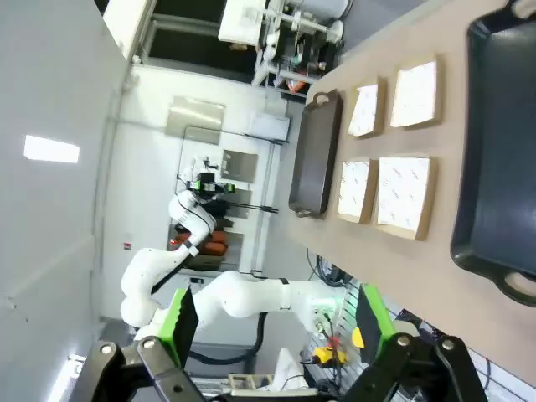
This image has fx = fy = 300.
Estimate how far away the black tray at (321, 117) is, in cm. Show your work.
Physical size ≈ 41.2 cm
Edges: (306, 216), (325, 93)
Apparent size = √((325 − 306)² + (216 − 93)²) = 124 px
Depth = focal length × physical size / apparent size = 300 × 41.2 / 124 = 99.7 cm
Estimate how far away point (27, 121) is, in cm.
168.5
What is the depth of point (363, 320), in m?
0.14
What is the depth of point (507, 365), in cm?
25.8
